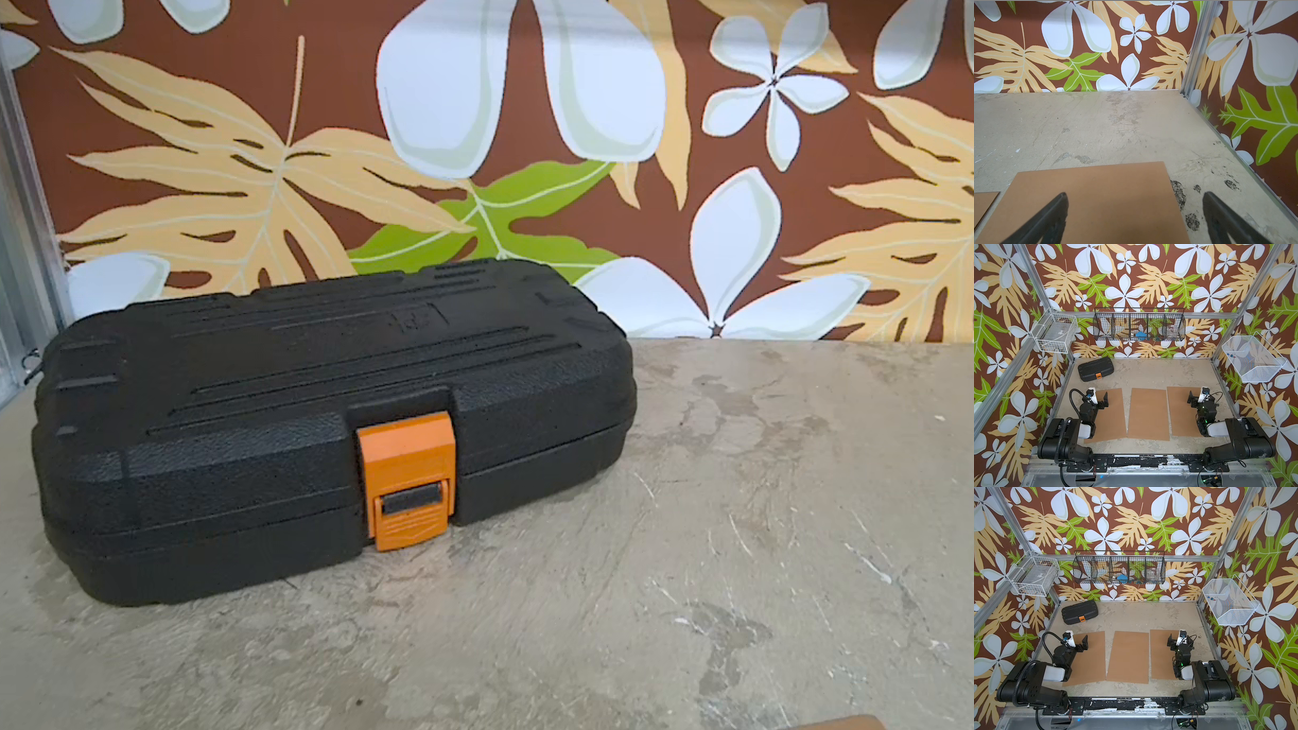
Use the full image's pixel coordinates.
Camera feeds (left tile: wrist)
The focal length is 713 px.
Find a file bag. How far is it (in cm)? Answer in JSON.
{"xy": [329, 412], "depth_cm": 26.9}
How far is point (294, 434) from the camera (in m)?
0.26
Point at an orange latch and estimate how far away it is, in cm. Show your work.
Location: (406, 479)
Edge pixels: (364, 487), (456, 476)
Size in pixels = √((456 - 364)² + (487 - 476)²) = 93 px
True size ≈ 3.6 cm
Depth = focal length · true size / size in pixels = 713 · 3.6 / 93 = 27.6 cm
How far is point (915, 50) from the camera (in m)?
0.47
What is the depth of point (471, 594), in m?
0.29
